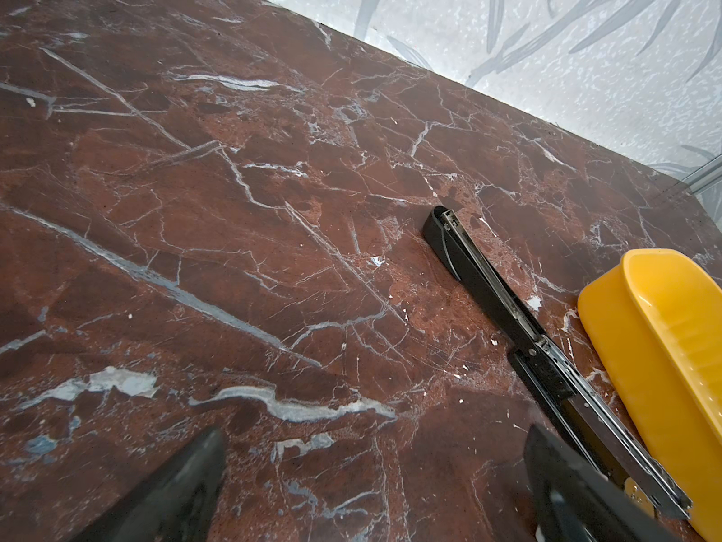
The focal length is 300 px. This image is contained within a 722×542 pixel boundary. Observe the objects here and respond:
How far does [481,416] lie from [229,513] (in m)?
0.175

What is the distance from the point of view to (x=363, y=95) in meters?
0.383

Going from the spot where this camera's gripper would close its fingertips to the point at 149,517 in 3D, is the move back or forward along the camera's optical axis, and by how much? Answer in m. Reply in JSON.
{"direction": "back", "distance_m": 0.026}

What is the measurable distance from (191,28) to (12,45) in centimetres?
14.7

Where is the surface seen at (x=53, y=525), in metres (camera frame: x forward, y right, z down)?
(0.141, -0.136, 0.105)

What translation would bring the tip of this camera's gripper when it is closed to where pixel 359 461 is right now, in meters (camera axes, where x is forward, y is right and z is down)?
(0.095, -0.004, 0.060)

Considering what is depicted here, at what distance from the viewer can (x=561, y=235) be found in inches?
14.96

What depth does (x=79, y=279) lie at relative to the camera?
0.190 metres

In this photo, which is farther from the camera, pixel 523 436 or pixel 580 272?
pixel 580 272

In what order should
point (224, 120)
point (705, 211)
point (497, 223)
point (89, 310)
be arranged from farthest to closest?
point (705, 211), point (497, 223), point (224, 120), point (89, 310)

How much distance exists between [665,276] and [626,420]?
175 mm

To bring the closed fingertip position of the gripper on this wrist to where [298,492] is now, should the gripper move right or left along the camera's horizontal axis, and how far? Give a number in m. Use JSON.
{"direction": "left", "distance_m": 0.038}

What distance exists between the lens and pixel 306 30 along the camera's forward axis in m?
0.412

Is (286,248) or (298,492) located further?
(286,248)

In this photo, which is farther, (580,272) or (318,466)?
(580,272)

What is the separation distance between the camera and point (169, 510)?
2.93 inches

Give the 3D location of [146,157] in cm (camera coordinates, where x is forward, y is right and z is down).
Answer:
(24.3, -16.6, -8.2)

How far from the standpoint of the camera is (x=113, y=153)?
0.776 feet

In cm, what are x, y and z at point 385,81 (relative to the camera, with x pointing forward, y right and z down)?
(41.9, 3.5, -24.6)

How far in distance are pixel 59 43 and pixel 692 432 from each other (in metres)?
0.595

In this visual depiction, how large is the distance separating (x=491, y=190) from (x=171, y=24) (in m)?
0.397

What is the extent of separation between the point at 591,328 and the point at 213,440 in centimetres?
34.6

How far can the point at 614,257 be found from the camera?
397mm

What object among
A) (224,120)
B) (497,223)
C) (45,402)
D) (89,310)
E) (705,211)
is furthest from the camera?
(705,211)

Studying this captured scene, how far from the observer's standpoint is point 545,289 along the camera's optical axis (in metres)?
0.321

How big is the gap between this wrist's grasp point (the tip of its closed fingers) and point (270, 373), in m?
0.120

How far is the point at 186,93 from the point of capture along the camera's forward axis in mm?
289
